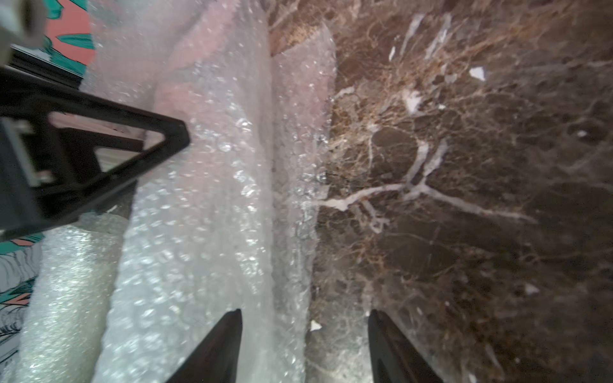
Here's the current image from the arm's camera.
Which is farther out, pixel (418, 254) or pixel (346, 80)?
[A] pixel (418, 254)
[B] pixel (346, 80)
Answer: B
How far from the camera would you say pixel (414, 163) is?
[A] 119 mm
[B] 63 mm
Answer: A
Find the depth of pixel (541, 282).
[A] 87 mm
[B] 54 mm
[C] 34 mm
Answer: A
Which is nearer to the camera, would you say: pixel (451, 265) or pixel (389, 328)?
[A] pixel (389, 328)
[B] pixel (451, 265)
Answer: A
